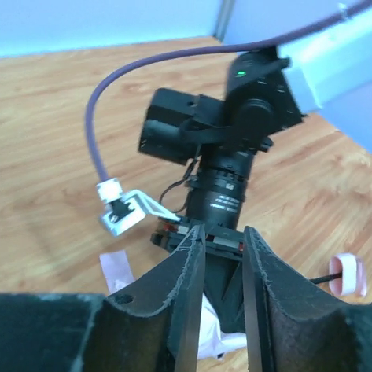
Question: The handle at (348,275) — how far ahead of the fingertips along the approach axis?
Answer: 10.8 centimeters.

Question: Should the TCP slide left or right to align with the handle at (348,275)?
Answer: Right.

